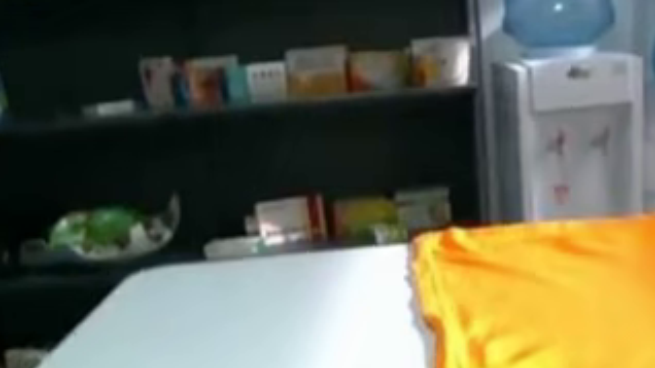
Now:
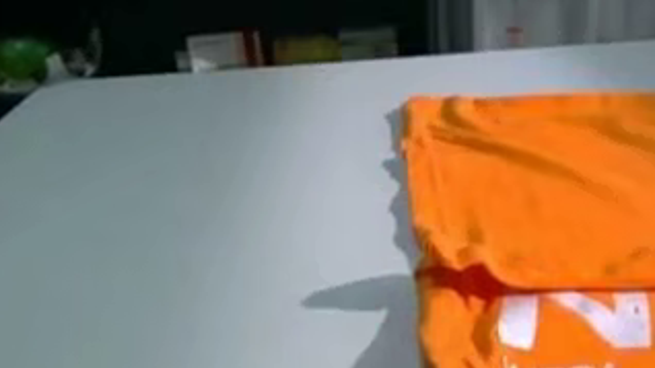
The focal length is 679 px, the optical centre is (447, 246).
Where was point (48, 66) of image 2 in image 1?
[131, 235]
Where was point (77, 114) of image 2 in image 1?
[160, 299]
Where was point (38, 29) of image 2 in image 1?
[126, 199]
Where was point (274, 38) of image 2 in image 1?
[335, 200]
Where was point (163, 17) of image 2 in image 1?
[236, 186]
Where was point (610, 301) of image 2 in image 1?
out of view
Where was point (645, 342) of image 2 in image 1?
out of view
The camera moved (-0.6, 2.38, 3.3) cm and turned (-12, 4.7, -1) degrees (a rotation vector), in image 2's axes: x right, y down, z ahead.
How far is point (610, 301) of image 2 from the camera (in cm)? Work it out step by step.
In image 1: out of view, so can't triangulate
Depth by eye: about 28.3 cm
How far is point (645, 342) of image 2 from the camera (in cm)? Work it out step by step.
In image 1: out of view, so can't triangulate
Depth by eye: about 25.9 cm
